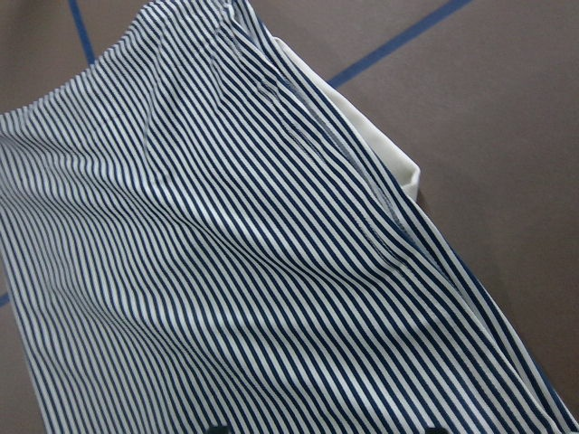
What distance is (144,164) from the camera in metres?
0.36

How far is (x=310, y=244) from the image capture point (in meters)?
0.28

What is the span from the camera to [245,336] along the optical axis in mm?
288

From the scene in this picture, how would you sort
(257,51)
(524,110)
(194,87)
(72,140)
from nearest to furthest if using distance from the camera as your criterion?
(524,110)
(257,51)
(194,87)
(72,140)

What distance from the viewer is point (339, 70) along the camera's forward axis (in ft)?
1.05

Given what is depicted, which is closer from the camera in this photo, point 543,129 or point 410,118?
point 543,129

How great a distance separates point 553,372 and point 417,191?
128 millimetres

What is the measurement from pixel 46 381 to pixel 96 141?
0.21m

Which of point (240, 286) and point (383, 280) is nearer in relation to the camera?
point (383, 280)

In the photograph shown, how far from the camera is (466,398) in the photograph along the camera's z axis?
9.23 inches

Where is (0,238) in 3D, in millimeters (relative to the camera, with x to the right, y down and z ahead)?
(-282, 22, 405)

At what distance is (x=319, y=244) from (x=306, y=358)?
0.244ft

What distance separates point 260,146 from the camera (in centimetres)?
32.0

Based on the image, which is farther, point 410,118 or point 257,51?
point 257,51

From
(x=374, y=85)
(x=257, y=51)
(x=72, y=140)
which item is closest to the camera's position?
(x=374, y=85)

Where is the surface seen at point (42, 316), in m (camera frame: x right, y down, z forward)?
(-0.212, 0.086, 0.357)

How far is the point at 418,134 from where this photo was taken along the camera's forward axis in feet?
0.94

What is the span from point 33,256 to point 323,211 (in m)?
0.28

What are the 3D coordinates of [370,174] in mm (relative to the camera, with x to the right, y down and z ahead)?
(53, -27, 276)

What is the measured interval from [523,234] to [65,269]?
0.35 meters

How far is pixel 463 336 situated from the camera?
0.24m

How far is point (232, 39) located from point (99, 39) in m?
0.17

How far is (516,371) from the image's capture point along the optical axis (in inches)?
9.06
